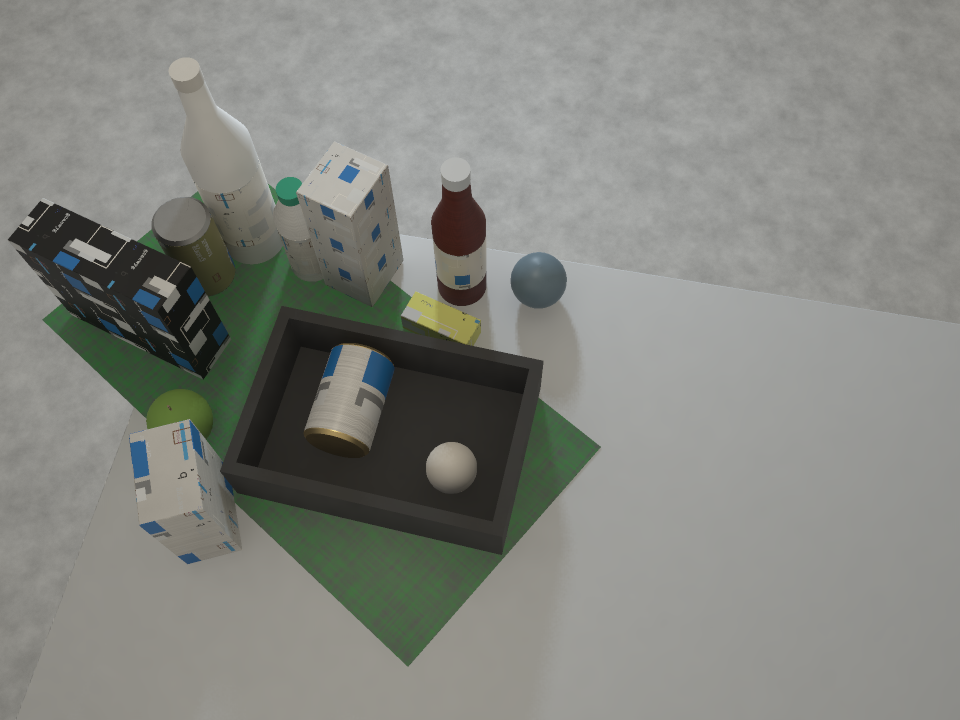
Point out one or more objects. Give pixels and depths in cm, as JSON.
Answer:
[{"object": "can", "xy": [349, 400], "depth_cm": 101.0}]

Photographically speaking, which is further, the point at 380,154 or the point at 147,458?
the point at 380,154

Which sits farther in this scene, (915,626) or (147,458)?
(915,626)

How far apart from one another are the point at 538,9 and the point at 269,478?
182.5 centimetres

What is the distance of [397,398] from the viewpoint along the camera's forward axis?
1.090 m

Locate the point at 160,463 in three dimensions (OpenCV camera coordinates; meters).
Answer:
(-0.304, 0.098, 0.899)

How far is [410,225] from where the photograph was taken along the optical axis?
7.092 feet

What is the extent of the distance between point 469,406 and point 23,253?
1.668 feet

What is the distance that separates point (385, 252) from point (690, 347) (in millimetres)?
376

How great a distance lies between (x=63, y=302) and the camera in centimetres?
111.0

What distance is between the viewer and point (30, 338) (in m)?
2.049

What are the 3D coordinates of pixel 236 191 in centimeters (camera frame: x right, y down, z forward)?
(-26.8, -18.5, 104.1)

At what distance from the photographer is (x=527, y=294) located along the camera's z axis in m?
1.097

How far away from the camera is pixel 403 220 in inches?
85.34

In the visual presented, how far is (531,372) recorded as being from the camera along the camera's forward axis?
102.3 centimetres

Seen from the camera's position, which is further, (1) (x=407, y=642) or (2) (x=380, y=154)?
(2) (x=380, y=154)

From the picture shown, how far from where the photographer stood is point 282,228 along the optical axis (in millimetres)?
1064

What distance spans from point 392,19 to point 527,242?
2.469ft
